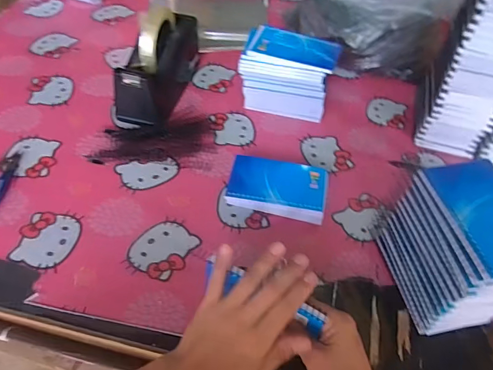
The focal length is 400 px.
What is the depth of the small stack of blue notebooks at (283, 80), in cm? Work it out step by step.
Edge pixels: (238, 63), (325, 86)
Physical size ~ 14.9 cm
Apparent size = sqrt((325 - 238)**2 + (86 - 63)**2) = 90 px
Depth = focal length * physical size / apparent size = 400 * 14.9 / 90 = 66.2 cm
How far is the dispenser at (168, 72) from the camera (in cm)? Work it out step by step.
Edge pixels: (186, 15), (125, 122)
Physical size ~ 20.2 cm
Apparent size = sqrt((186 - 125)**2 + (122 - 15)**2) = 123 px
Depth = focal length * physical size / apparent size = 400 * 20.2 / 123 = 65.7 cm
